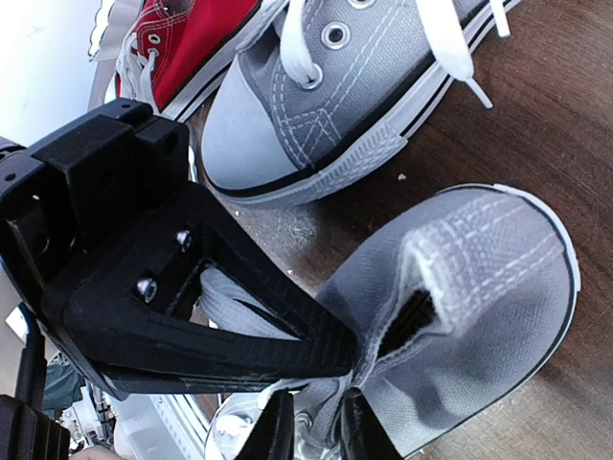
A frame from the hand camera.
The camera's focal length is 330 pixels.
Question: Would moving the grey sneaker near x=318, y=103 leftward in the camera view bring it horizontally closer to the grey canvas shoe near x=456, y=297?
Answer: No

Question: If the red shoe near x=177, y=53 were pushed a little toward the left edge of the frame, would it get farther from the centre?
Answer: Yes

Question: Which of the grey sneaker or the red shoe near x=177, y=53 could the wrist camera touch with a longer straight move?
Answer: The red shoe

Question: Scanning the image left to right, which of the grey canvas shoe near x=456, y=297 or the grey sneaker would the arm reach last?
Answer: The grey canvas shoe

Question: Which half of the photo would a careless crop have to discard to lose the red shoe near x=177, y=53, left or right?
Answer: Left

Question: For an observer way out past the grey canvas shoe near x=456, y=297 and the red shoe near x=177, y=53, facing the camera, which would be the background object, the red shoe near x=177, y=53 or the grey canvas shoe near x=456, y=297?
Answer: The grey canvas shoe

